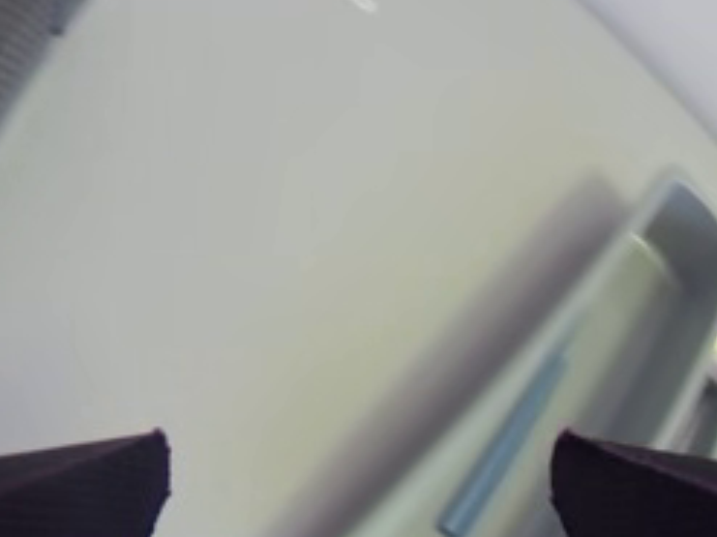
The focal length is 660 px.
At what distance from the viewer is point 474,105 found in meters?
0.43

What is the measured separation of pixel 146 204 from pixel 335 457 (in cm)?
14.0

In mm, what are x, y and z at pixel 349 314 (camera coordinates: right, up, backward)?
(-4, -22, -308)

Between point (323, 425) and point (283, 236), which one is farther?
point (283, 236)

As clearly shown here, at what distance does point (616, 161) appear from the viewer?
0.48m

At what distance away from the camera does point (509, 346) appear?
1.124ft

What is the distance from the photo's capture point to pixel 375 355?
30.4 cm

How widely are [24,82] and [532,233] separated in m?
0.30

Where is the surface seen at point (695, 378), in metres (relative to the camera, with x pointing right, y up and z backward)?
(0.181, -0.059, -0.320)

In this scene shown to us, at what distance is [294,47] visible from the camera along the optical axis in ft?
1.24

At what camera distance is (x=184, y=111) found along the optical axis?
0.32 metres

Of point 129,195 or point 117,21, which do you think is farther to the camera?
point 117,21

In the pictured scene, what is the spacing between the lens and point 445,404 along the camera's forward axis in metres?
0.31

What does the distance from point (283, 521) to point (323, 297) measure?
0.10m

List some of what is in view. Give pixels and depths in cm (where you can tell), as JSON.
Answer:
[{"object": "teal utensil", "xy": [500, 465], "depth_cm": 29.9}, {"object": "drawer tray", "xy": [631, 268]}]

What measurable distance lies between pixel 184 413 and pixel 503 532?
0.511 feet

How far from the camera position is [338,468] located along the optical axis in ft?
0.89

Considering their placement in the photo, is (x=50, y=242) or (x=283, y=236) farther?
(x=283, y=236)
